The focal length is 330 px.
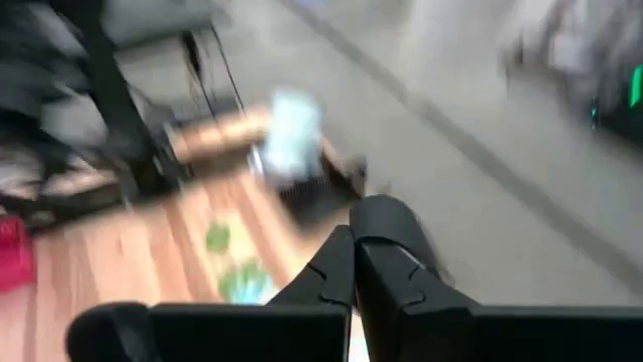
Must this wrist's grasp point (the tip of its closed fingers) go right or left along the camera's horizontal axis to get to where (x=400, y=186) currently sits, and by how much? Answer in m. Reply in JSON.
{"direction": "right", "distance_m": 0.438}

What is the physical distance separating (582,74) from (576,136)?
2.577 ft

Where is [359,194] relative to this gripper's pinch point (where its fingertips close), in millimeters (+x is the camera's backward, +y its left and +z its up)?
(-581, -69, -7)

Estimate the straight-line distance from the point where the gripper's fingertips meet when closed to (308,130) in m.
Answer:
0.552

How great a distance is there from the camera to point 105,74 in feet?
1.778

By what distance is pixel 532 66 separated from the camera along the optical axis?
2.947 m

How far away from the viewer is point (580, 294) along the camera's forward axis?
1.500 metres

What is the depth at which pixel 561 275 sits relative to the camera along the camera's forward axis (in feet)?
5.113

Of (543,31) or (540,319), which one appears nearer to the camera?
(540,319)

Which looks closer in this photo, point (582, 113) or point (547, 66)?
point (582, 113)

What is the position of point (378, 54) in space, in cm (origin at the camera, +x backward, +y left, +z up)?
(-289.5, -50.4, 113.2)

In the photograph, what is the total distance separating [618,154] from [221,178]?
2690 millimetres

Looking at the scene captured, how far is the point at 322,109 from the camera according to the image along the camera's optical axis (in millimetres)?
2304

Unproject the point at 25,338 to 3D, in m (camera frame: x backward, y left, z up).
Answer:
(-0.498, 0.453, -0.239)

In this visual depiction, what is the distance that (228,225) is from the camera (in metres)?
0.653

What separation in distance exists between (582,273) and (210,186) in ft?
5.883

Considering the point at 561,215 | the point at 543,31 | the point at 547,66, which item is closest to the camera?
the point at 561,215

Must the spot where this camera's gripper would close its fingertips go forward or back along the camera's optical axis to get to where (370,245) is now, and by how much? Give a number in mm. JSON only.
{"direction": "back", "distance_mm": 22}

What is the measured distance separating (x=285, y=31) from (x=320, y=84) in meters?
0.946

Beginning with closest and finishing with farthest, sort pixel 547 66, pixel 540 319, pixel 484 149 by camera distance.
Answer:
pixel 540 319, pixel 484 149, pixel 547 66

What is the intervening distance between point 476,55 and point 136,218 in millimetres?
3223

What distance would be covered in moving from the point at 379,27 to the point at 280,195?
3.101 metres

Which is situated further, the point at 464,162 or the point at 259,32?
the point at 259,32

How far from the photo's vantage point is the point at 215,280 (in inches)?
22.66

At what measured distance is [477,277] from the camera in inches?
59.86

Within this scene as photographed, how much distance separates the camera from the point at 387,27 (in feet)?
10.772

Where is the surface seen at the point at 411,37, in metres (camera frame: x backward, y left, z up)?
(-3.162, -0.873, 1.405)
